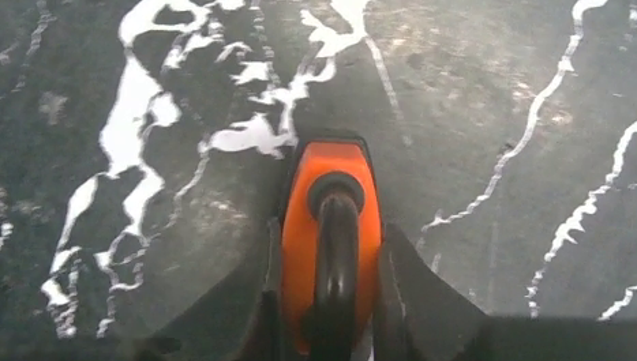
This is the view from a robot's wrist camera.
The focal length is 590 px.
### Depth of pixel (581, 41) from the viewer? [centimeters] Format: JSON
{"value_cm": 15.4}

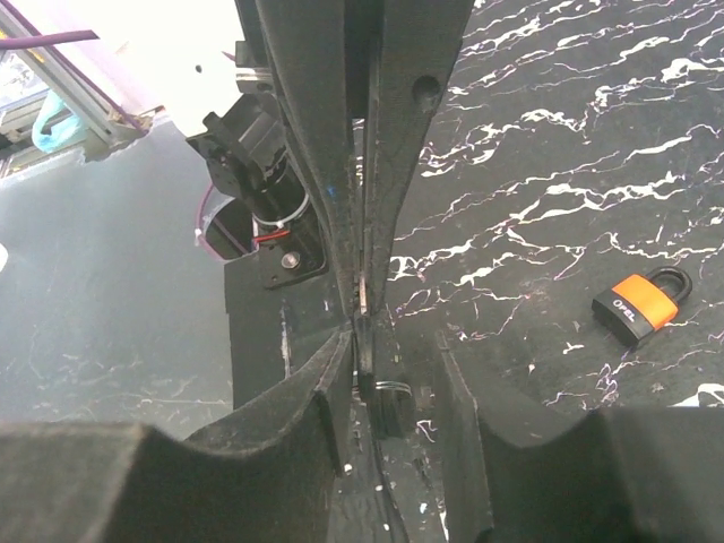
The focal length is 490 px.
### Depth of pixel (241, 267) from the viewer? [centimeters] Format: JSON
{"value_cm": 52.7}

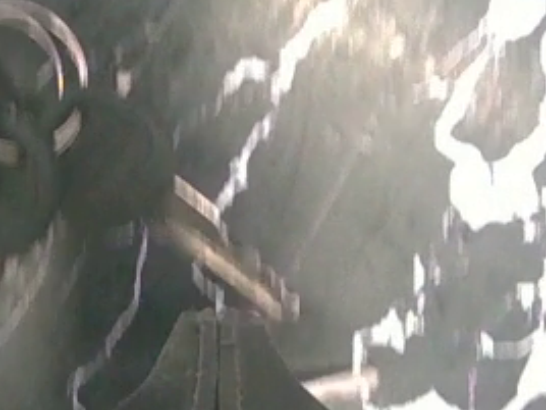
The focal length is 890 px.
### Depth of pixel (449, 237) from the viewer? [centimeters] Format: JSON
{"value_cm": 15.8}

